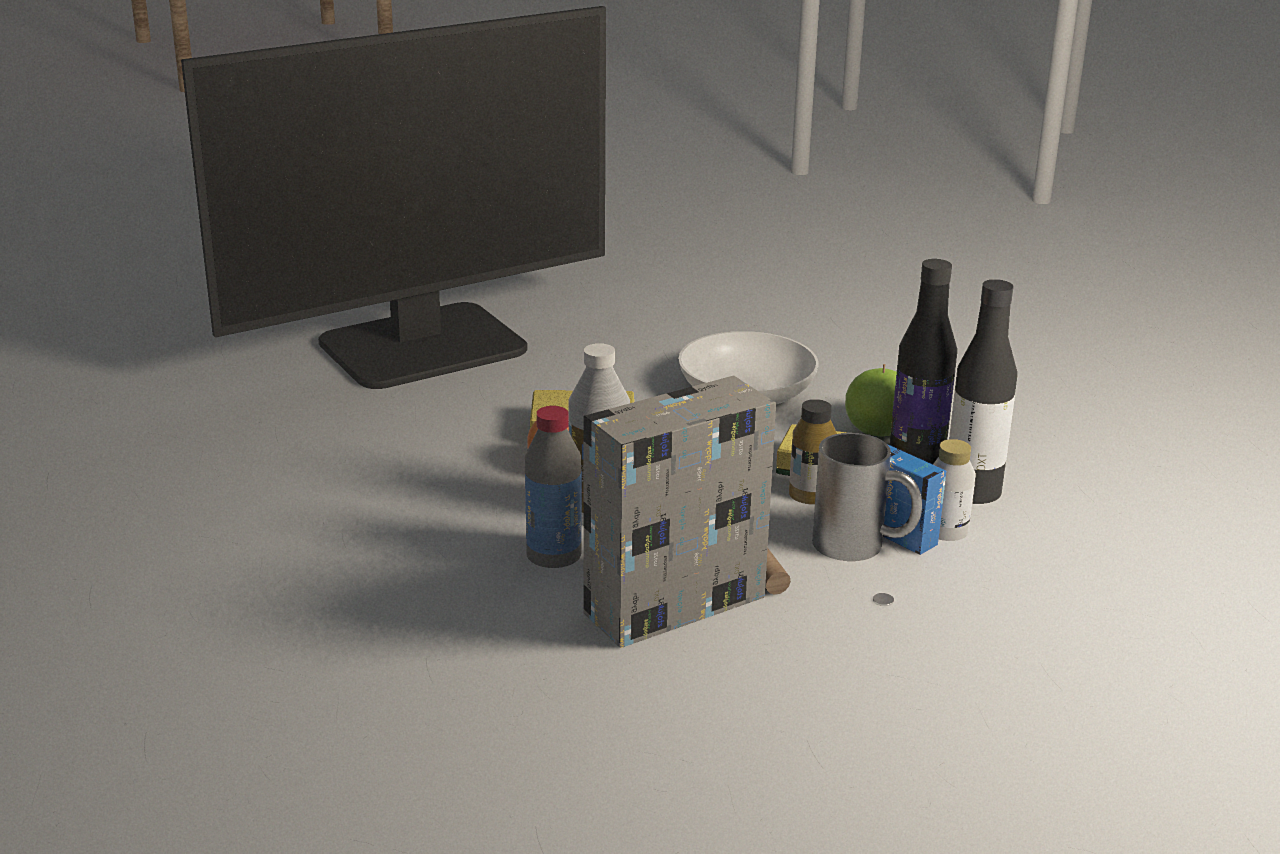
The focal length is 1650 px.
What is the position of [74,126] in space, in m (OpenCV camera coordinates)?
(-0.957, -0.508, 2.784)

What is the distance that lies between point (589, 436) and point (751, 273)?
883mm

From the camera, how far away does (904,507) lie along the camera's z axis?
1600 millimetres

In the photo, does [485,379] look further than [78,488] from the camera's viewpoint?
Yes

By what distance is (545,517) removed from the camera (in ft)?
5.086

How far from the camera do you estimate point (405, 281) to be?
1.962m

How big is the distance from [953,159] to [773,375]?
35.95 inches

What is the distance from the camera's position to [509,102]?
1.938 meters

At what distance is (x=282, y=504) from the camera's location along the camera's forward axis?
5.493 feet

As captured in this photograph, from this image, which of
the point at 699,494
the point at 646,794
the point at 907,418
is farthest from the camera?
the point at 907,418

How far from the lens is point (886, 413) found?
5.849ft

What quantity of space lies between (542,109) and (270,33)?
5.206 feet

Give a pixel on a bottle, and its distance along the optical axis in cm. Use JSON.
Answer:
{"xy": [956, 489], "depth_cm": 160.3}

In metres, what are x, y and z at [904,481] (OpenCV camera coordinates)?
(0.251, 0.052, 1.560)

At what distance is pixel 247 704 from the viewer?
1380mm

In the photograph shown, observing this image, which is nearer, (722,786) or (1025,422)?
(722,786)

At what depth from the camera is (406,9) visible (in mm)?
3555

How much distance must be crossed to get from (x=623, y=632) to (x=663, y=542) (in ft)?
0.295
